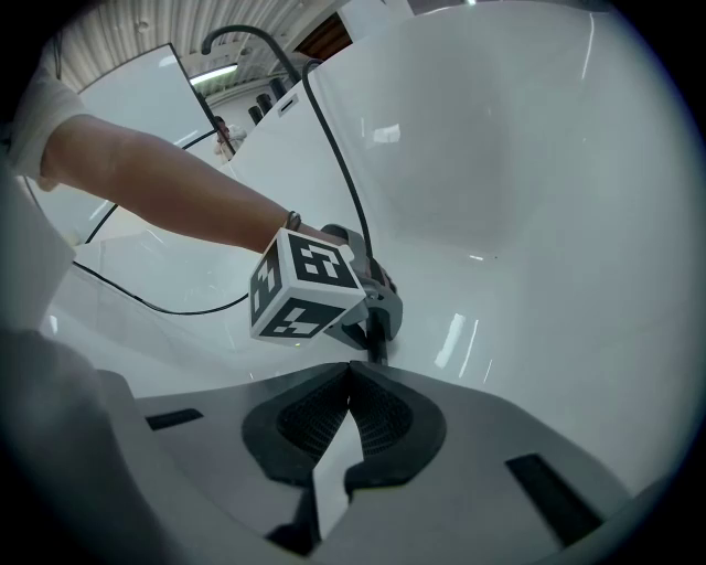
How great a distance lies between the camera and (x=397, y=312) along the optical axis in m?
0.233

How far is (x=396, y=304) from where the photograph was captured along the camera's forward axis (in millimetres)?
220
